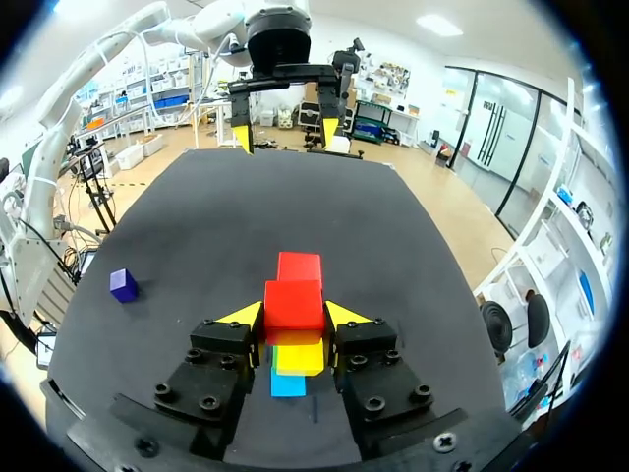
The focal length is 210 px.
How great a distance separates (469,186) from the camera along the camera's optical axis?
9.488 feet

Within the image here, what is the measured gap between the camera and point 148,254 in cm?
26.0

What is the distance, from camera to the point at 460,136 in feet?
9.683

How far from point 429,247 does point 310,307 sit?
0.349 metres

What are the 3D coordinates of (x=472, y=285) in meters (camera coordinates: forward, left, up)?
(1.220, -1.387, -0.455)

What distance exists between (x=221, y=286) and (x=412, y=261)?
0.979 ft

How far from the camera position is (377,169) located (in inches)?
22.92

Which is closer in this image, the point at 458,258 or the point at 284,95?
the point at 458,258

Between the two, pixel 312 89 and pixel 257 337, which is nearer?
pixel 257 337

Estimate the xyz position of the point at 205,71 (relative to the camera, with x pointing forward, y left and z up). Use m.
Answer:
(2.834, 1.858, 3.082)

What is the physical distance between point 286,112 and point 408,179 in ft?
7.839

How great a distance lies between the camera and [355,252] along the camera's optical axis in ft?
1.047

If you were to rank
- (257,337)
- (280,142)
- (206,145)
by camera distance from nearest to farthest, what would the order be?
(257,337) → (206,145) → (280,142)

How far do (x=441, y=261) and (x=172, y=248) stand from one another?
1.520 ft

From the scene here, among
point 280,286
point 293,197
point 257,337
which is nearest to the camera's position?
point 257,337

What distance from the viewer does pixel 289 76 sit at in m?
0.197

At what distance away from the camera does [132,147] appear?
6.472ft

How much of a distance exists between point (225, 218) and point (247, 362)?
0.309 m

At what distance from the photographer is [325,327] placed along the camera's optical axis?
0.295ft

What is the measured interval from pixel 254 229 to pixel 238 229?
26 millimetres

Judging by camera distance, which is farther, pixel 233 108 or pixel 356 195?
pixel 356 195

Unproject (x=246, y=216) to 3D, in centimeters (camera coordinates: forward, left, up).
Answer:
(35.3, 9.6, 2.3)

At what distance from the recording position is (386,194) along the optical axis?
475 millimetres
